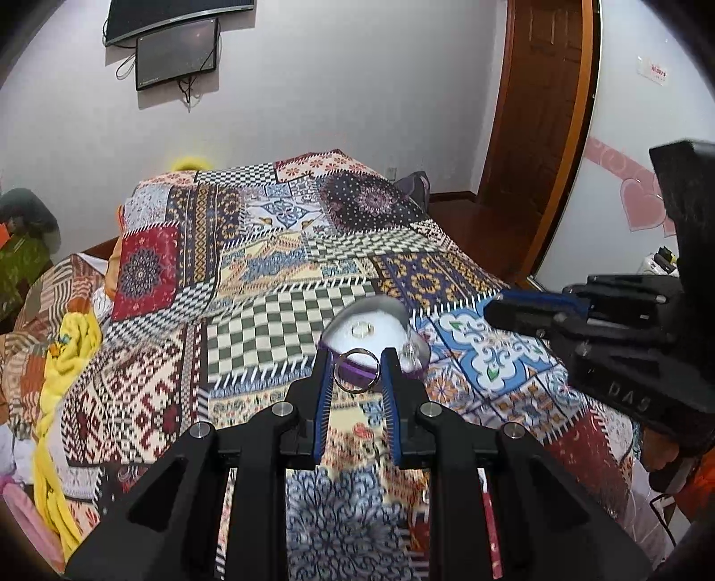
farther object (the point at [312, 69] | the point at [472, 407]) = The point at [312, 69].
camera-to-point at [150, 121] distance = 33 inches.
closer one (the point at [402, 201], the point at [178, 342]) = The point at [178, 342].
